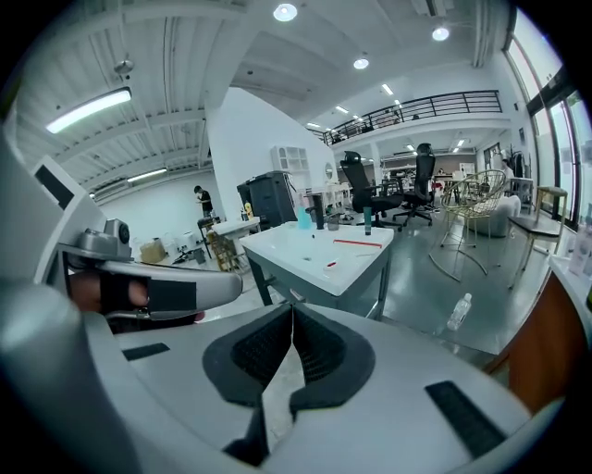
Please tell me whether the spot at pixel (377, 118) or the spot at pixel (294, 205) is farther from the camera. The spot at pixel (377, 118)
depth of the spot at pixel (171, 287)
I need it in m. 0.07 m
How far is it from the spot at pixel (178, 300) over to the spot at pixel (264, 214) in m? 2.08 m
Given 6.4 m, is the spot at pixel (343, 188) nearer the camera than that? Yes
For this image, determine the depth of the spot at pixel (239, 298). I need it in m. 1.45 m
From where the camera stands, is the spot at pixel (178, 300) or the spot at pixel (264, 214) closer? The spot at pixel (178, 300)
